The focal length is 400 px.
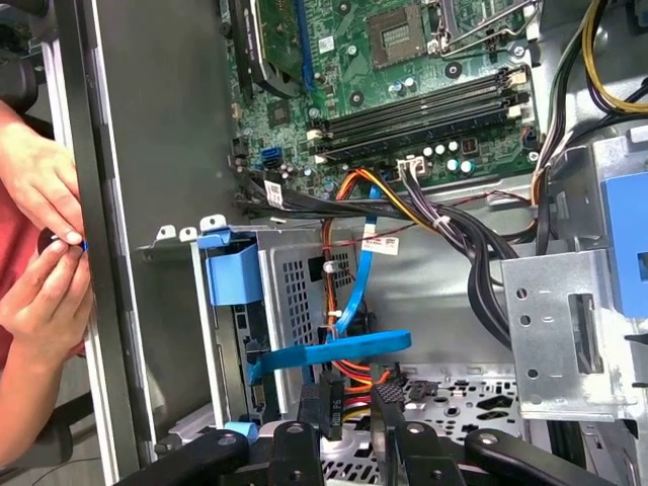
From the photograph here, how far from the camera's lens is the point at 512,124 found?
27.5 cm

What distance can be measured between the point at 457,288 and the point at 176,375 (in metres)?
0.21

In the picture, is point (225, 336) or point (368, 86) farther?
point (368, 86)

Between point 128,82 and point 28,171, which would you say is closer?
point 128,82

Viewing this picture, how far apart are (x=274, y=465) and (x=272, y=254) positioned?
13.8cm

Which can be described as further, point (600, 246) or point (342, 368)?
point (342, 368)

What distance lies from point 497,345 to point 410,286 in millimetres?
79

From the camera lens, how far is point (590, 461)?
0.16 m

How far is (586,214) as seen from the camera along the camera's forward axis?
16.3cm

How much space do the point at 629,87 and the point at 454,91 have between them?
0.351 feet

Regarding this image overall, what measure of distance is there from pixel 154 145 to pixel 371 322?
0.20 metres

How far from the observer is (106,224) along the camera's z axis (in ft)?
0.74

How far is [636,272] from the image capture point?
0.416ft

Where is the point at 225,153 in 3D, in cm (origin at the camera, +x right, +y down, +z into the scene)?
(-8.5, -8.3, 35.3)

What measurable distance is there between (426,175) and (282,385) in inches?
6.92

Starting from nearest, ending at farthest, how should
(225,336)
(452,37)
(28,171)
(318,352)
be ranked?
(318,352)
(225,336)
(452,37)
(28,171)

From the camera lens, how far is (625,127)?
254 mm

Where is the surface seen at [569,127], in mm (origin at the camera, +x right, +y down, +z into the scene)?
(166, -80, 266)

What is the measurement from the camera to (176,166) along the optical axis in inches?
11.39

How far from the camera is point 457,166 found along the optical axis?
285 mm

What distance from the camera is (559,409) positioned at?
14.5 cm

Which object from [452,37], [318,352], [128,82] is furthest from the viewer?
[452,37]

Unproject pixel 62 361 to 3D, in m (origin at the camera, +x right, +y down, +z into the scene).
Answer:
(-0.338, 0.149, 0.518)
